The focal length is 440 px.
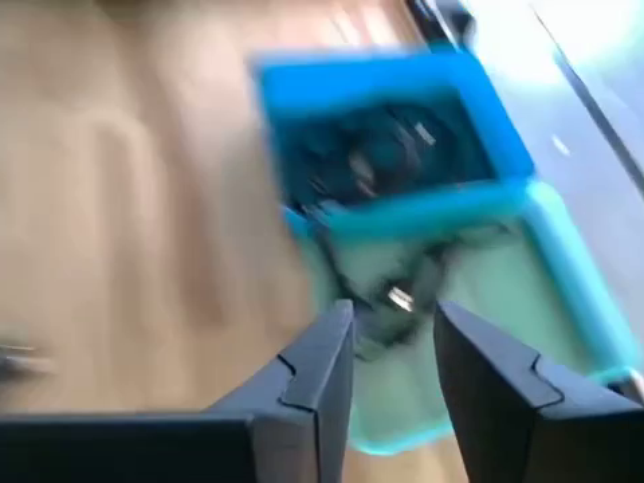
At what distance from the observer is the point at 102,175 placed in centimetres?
43.4

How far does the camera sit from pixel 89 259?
0.396m

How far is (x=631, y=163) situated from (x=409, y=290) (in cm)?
185.3

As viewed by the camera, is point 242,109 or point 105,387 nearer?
point 105,387

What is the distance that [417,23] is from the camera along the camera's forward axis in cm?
59.3

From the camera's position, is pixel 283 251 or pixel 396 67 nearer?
pixel 283 251

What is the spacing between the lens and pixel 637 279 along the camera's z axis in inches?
58.71

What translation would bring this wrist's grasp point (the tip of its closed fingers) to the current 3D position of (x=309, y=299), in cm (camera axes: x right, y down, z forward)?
(-3.0, 3.5, 29.4)

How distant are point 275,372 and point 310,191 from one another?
0.391 m

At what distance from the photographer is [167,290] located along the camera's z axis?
1.284 feet

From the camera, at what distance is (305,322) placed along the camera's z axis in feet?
1.289

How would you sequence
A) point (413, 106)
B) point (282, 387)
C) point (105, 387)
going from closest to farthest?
point (282, 387) < point (105, 387) < point (413, 106)

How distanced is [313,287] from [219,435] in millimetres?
369

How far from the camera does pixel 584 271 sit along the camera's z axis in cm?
38.3

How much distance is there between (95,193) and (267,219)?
16.1 centimetres

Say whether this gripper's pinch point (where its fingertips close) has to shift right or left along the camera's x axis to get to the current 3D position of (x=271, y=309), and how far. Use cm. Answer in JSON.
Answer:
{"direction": "left", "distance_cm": 6.4}

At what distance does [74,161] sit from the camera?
1.433 ft

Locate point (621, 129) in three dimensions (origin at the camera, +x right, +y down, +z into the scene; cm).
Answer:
(133.2, -49.9, 181.5)

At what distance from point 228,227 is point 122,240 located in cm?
9.4

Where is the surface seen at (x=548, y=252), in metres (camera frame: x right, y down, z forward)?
(0.231, 0.012, 0.426)

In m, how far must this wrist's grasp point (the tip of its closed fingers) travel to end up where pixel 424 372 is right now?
0.301

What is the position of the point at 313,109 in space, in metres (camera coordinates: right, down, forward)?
(-0.009, -0.152, 0.502)

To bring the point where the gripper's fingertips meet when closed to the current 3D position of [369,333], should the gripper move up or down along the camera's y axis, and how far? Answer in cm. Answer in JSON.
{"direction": "down", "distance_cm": 6.3}

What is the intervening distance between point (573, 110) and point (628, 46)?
0.660m

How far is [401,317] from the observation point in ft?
1.301

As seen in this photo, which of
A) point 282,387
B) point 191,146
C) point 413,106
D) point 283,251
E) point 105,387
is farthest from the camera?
point 413,106

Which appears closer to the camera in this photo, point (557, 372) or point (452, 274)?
point (557, 372)
